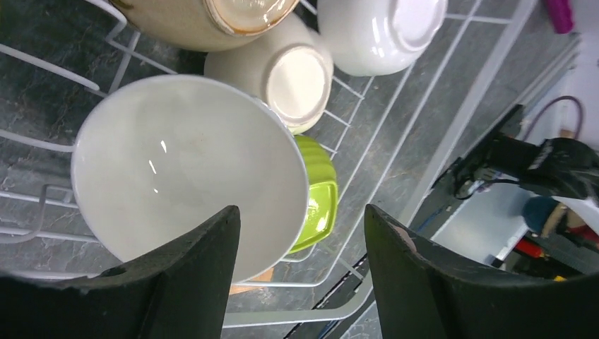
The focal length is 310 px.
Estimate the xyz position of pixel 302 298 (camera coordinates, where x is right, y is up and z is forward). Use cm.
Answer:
(-0.2, -17.3, 41.1)

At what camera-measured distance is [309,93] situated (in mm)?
206

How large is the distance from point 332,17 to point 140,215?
7.25 inches

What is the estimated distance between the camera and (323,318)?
23.3cm

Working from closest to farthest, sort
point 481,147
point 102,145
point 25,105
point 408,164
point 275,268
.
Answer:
point 102,145 < point 25,105 < point 275,268 < point 408,164 < point 481,147

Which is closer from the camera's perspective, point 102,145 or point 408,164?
point 102,145

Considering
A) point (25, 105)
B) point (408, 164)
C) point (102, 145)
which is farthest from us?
point (408, 164)

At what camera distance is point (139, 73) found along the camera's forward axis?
202mm

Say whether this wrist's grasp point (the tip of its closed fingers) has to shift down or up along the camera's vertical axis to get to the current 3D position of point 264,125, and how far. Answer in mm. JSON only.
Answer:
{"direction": "up", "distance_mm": 42}

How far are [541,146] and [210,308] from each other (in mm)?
560

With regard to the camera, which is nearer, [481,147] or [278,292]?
[278,292]

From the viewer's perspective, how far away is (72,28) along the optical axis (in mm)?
174

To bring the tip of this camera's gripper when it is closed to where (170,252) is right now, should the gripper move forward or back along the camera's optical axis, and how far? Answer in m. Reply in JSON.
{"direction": "back", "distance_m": 0.063}

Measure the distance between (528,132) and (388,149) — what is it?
17.52 inches

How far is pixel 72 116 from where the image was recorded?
19.0 centimetres

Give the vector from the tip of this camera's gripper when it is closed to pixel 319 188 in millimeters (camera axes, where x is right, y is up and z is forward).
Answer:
(14, 5, 89)

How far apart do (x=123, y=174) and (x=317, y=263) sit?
28.7cm

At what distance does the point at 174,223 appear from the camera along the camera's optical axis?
187 mm

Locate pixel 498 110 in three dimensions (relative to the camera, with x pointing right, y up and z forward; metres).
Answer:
(0.335, 0.104, 0.524)

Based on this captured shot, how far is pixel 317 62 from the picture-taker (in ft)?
0.659

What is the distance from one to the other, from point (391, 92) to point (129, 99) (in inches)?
11.14

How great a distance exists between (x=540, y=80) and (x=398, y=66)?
50.5cm

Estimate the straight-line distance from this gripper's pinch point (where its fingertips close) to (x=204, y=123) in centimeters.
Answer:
7.0

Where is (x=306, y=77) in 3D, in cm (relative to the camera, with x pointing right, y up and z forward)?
(0.2, 6.1, 20.0)

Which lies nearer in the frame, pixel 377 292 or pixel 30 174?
pixel 377 292

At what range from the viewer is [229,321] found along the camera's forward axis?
6.99 inches

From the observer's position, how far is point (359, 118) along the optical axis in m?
0.338
